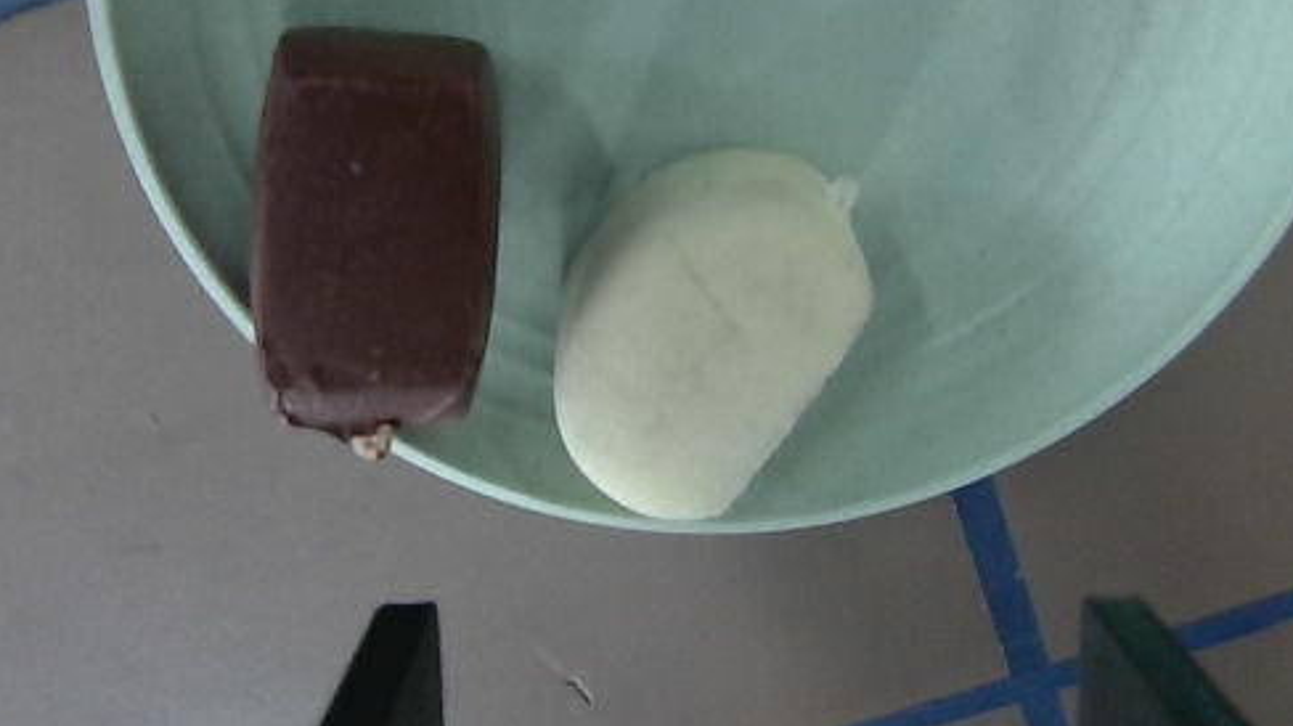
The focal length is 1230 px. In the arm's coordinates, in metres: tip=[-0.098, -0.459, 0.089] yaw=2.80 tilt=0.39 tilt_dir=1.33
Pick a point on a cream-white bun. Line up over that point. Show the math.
Cream-white bun: pixel (711, 332)
Going straight down, the gripper lands at: (720, 412)
Error right in the image ≈ -0.002 m
Error up in the image ≈ 0.015 m
Image right, in the arm's axes = (cos(yaw), sin(yaw)) = (cos(2.80), sin(2.80)) = (-0.942, 0.335)
Image up, in the arm's axes = (-sin(yaw), cos(yaw)) = (-0.335, -0.942)
Move = error right · image right + error up · image up = -0.002 · (-0.942, 0.335) + 0.015 · (-0.335, -0.942) = (-0.003, -0.015) m
Goal = tip + move = (-0.098, -0.459) + (-0.003, -0.015) = (-0.101, -0.474) m
Distance to move = √((-0.003)² + (-0.015)²) = 0.015 m
Lined up already (within 0.02 m)? 0.015 < 0.02, so yes
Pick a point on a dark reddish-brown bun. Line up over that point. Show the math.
Dark reddish-brown bun: pixel (374, 231)
Going straight down, the gripper lands at: (720, 412)
Error right in the image ≈ -0.053 m
Error up in the image ≈ 0.038 m
Image right, in the arm's axes = (cos(yaw), sin(yaw)) = (cos(2.80), sin(2.80)) = (-0.942, 0.335)
Image up, in the arm's axes = (-sin(yaw), cos(yaw)) = (-0.335, -0.942)
Move = error right · image right + error up · image up = -0.053 · (-0.942, 0.335) + 0.038 · (-0.335, -0.942) = (0.037, -0.054) m
Goal = tip + move = (-0.098, -0.459) + (0.037, -0.054) = (-0.061, -0.513) m
Distance to move = √(0.037² + (-0.054)²) = 0.065 m
Lined up already (within 0.02 m)? 0.065 ≥ 0.02, so no
